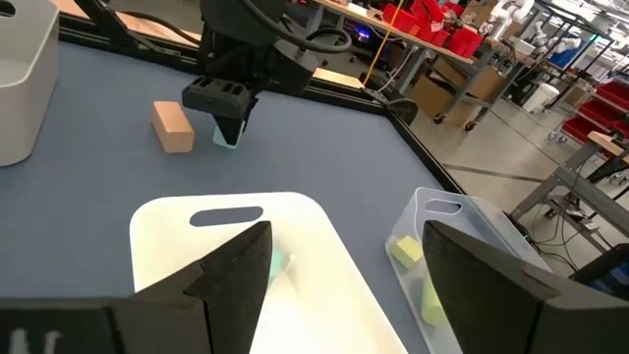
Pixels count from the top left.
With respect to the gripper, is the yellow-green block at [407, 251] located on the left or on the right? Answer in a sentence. Relative to the end effector, the yellow-green block at [407, 251] falls on the right.
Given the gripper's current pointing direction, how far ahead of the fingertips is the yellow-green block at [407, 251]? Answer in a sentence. The fingertips would draw even with the yellow-green block at [407, 251] after a forward move of 18.8cm.
